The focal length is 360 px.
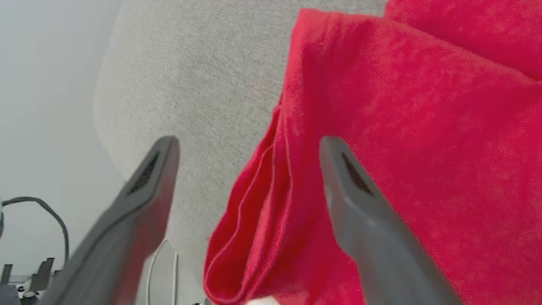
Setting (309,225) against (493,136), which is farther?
(309,225)

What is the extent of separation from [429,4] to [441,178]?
0.250 feet

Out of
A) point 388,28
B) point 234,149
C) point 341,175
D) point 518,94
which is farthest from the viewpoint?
point 234,149

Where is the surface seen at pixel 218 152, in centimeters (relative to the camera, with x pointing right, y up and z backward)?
(-4.0, 0.1, -27.0)

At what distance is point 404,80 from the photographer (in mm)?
161

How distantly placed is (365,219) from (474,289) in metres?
0.095

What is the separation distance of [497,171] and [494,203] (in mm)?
12

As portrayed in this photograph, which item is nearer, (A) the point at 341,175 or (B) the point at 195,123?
(A) the point at 341,175

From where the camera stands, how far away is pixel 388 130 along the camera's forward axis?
0.550 ft

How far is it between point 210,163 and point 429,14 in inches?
7.14

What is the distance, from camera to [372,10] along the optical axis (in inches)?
7.51

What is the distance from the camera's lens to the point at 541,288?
0.131 m

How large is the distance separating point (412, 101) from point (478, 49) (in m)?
0.033

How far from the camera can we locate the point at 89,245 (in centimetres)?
7.0

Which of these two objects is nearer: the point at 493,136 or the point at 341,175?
the point at 341,175

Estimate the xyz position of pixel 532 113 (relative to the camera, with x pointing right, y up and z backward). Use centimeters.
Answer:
(9.6, 1.5, -13.5)

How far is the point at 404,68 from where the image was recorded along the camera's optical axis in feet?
0.527

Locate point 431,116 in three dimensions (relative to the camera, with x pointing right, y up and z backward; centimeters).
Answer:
(6.9, 1.6, -15.6)

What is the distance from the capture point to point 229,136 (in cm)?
26.1

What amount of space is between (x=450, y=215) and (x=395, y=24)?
0.086 metres

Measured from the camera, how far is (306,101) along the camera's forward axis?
6.83 inches

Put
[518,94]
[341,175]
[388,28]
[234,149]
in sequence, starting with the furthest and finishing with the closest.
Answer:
1. [234,149]
2. [388,28]
3. [518,94]
4. [341,175]

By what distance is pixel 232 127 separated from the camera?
26.1cm
